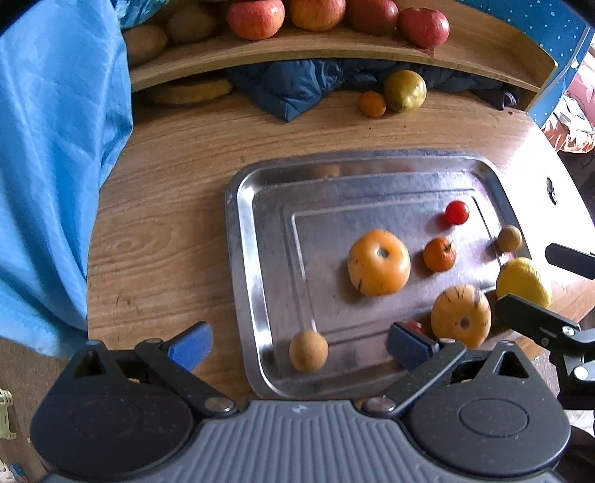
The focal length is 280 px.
Carrying the small round brown fruit seen at [308, 346] to the cherry tomato seen at [457, 210] means a horizontal move to the right in the frame.
In the frame, the metal tray seen at [296, 213] relative to the cherry tomato seen at [457, 210] is on the left.
the location of the small orange fruit seen at [370, 103] relative to the cherry tomato seen at [457, 210], in camera left/right, up/down, forward/back: 7 cm to the left, 13 cm up and 4 cm forward
toward the small round brown fruit seen at [308, 346], the camera-relative depth direction for the small orange fruit seen at [370, 103]: closer
For the small orange fruit seen at [370, 103] versus the small round brown fruit seen at [308, 346] in the camera frame, the vertical direction is up.
